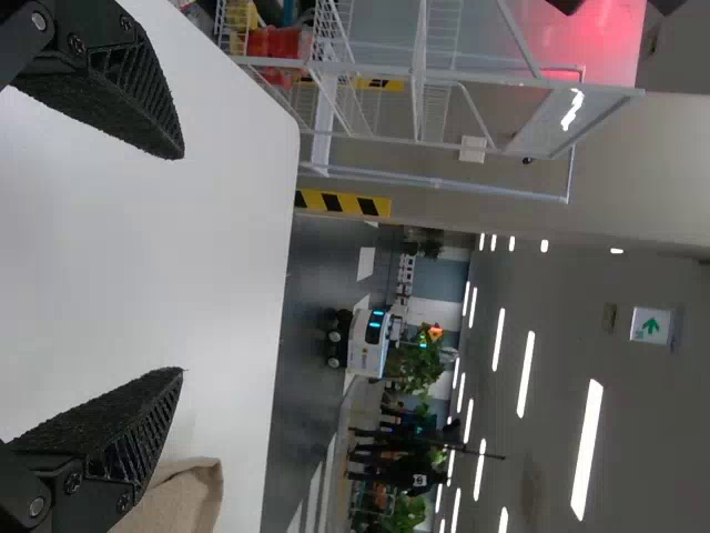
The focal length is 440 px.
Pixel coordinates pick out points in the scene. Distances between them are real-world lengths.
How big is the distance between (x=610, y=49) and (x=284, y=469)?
3.91 metres

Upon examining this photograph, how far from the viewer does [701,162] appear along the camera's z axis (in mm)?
1934

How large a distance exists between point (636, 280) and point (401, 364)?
20.788 feet

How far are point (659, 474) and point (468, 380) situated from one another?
646.7 cm

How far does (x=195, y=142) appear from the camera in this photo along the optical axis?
36.1 centimetres

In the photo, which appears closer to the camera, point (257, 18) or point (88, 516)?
point (88, 516)

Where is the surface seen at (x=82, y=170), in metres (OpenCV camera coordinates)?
(-0.156, -0.053, 0.249)

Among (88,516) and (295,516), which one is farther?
(295,516)

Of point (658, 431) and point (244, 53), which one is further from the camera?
point (658, 431)

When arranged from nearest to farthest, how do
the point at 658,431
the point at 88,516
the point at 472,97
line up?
the point at 88,516 → the point at 472,97 → the point at 658,431

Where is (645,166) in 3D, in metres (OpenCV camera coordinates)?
(1.331, -0.441, 1.975)

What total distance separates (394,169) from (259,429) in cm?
176.8

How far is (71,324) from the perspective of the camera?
25.5cm

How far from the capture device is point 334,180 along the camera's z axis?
2217 mm

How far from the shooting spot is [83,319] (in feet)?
0.87

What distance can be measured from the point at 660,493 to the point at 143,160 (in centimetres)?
364.6

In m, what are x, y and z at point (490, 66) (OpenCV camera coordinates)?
(0.598, -0.859, 1.894)

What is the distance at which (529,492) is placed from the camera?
17.194 ft

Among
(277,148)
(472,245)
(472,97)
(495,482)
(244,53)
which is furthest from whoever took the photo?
(472,245)

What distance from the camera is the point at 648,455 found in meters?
2.99

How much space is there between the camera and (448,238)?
1070.5 cm

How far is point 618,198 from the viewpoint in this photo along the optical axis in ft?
6.56

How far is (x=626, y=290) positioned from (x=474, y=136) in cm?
242.6
